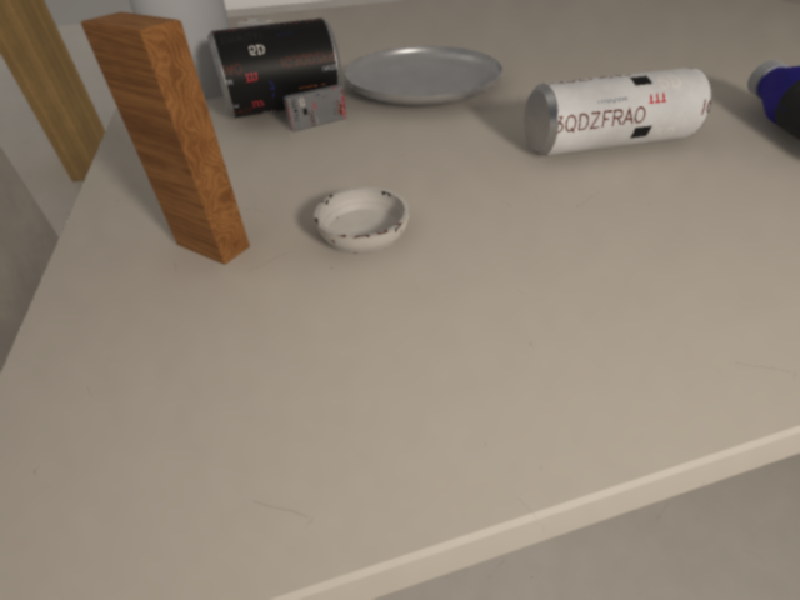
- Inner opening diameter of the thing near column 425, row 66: 164 mm
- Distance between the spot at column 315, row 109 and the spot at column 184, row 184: 210 mm
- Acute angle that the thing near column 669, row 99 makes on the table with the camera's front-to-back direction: 80 deg
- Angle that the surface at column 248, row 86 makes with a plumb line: 2 deg
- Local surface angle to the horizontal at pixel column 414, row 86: 0 deg
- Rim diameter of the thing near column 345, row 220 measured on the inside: 54 mm
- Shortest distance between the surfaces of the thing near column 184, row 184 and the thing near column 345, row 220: 43 mm
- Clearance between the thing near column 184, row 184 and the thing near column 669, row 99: 230 mm
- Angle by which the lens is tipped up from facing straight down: 47 deg
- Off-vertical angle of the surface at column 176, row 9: 1 deg
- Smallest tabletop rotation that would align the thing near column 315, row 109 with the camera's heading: 61 deg
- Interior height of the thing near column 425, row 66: 14 mm
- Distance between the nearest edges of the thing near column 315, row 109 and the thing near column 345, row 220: 152 mm
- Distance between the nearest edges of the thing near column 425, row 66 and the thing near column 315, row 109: 29 mm
